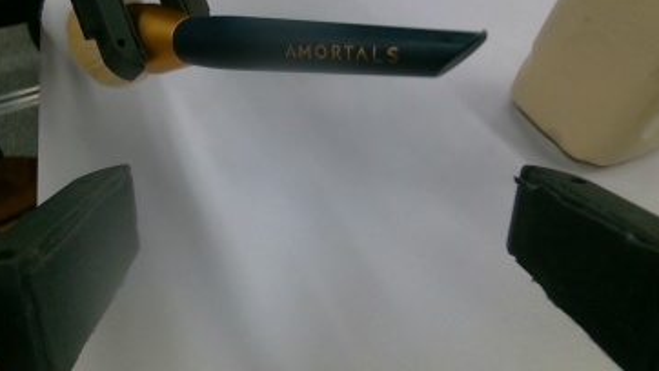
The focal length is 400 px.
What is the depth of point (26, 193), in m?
0.374
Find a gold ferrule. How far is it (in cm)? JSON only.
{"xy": [157, 20], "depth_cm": 14.2}
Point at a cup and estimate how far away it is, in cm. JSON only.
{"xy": [594, 79], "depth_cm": 21.5}
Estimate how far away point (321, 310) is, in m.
0.193
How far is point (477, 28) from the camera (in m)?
0.332
